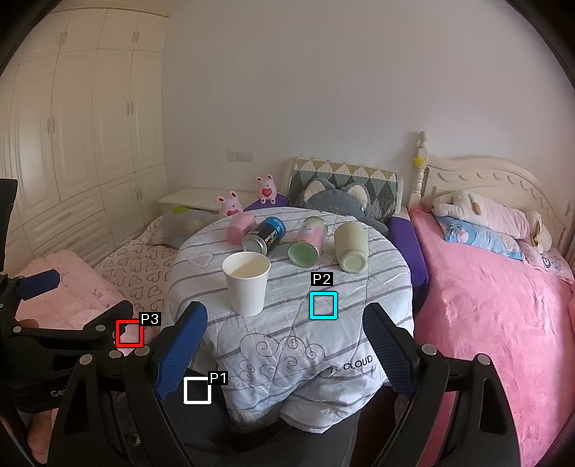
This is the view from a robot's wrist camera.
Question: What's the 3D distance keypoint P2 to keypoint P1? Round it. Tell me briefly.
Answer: The distance is about 33 cm.

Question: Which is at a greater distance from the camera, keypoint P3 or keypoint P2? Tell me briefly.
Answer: Keypoint P3 sits farther back.

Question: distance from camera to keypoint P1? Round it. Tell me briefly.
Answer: Somewhere near 38 cm.

